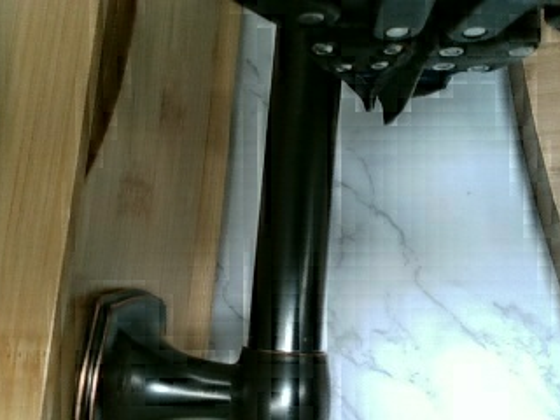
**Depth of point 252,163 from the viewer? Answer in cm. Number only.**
25.9

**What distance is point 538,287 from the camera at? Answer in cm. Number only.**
23.7

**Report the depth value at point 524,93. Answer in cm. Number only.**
23.7

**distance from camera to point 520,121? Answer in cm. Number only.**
24.5

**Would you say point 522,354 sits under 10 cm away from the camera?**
Nope.

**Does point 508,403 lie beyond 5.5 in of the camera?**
Yep.

